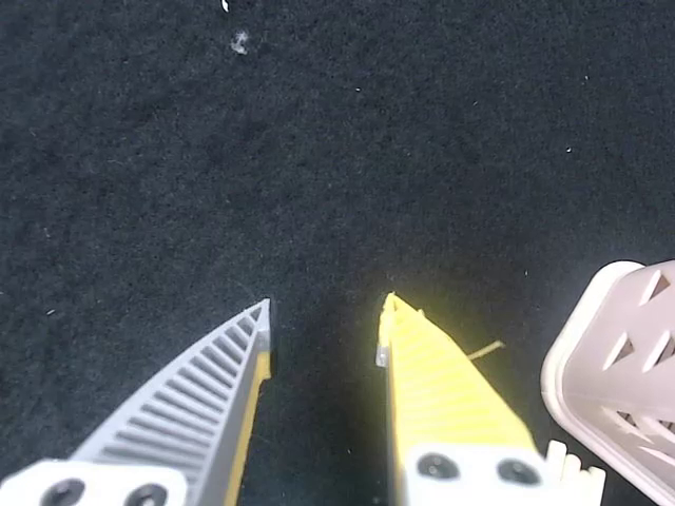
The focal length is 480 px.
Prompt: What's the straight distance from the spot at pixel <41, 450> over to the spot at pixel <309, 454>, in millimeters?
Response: 84 mm.

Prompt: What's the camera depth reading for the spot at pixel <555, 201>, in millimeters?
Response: 193 mm.

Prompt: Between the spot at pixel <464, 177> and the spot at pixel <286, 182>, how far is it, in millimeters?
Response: 70 mm.

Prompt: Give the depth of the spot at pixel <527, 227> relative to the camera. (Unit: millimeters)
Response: 189 mm.

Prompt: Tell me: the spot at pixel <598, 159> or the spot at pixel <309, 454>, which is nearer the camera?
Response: The spot at pixel <309, 454>.

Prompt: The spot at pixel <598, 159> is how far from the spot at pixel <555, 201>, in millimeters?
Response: 29 mm.

